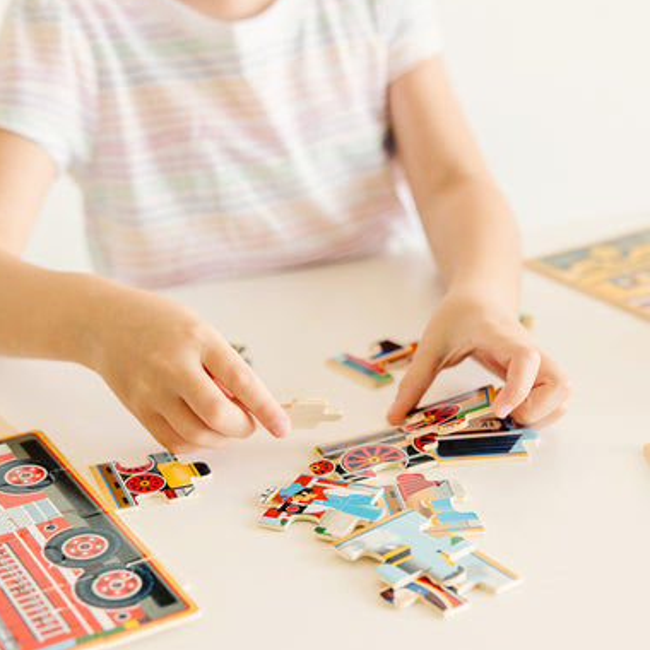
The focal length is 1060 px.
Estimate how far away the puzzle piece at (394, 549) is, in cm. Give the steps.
Edge pixels: (337, 543), (463, 577)
Real size ≈ 7.5 cm
Apparent size = √((463 − 337)² + (577 − 543)²) = 131 px
Depth = focal length × real size / apparent size = 1060 × 7.5 / 131 = 60.7 cm
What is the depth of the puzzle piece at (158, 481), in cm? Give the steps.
Edge pixels: (99, 489), (211, 469)
Real size ≈ 7.5 cm
Apparent size = √((211 − 99)² + (489 − 469)²) = 114 px
Depth = focal length × real size / apparent size = 1060 × 7.5 / 114 = 69.7 cm
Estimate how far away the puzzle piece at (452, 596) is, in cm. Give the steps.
Edge pixels: (379, 595), (513, 574)
Real size ≈ 7.4 cm
Apparent size = √((513 − 379)² + (595 − 574)²) = 136 px
Depth = focal length × real size / apparent size = 1060 × 7.4 / 136 = 57.7 cm
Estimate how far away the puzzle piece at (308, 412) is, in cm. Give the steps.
Edge pixels: (286, 414), (341, 414)
Real size ≈ 4.0 cm
Apparent size = 341 − 286 = 55 px
Depth = focal length × real size / apparent size = 1060 × 4.0 / 55 = 77.1 cm
